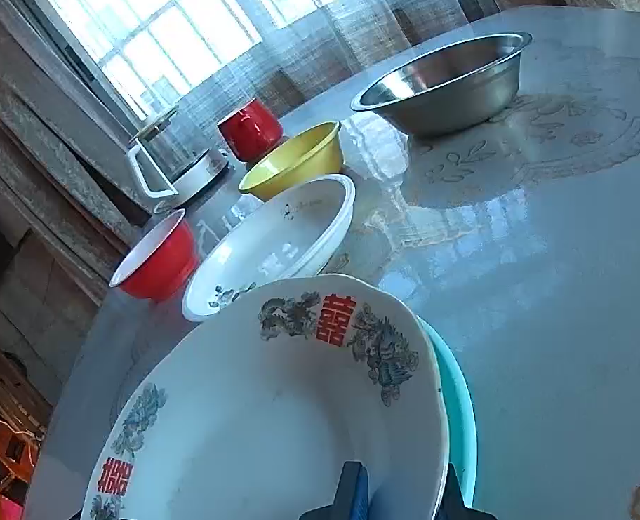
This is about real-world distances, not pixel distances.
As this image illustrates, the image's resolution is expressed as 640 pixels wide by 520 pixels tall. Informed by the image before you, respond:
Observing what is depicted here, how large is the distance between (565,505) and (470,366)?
0.230 ft

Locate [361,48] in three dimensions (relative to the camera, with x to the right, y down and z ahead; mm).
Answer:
(84, -571, 1050)

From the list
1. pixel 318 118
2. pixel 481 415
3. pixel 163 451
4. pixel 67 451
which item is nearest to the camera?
pixel 481 415

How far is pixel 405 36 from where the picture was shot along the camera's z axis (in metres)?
1.07

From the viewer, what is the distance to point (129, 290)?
1.412ft

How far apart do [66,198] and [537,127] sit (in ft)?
4.24

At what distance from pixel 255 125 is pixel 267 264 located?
0.40 meters

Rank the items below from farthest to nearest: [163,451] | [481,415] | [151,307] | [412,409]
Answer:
[151,307] > [163,451] > [481,415] > [412,409]

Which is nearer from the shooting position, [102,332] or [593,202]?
[593,202]

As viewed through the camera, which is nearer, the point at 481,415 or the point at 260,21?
the point at 481,415

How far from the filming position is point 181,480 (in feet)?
0.64

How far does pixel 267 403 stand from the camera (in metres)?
0.20

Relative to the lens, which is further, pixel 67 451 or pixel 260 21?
pixel 260 21

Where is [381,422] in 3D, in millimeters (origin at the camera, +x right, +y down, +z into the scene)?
(19, 52, 130)

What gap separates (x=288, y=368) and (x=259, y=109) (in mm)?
578

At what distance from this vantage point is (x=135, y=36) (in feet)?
4.22

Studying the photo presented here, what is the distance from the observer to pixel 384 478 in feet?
0.37

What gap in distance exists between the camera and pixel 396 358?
0.447ft

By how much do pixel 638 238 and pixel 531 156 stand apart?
114 millimetres

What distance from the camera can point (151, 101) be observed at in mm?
1409

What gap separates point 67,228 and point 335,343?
4.330ft

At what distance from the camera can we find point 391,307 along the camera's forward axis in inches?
5.85

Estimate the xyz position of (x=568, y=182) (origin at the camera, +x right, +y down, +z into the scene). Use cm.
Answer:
(13.6, -5.1, 21.4)
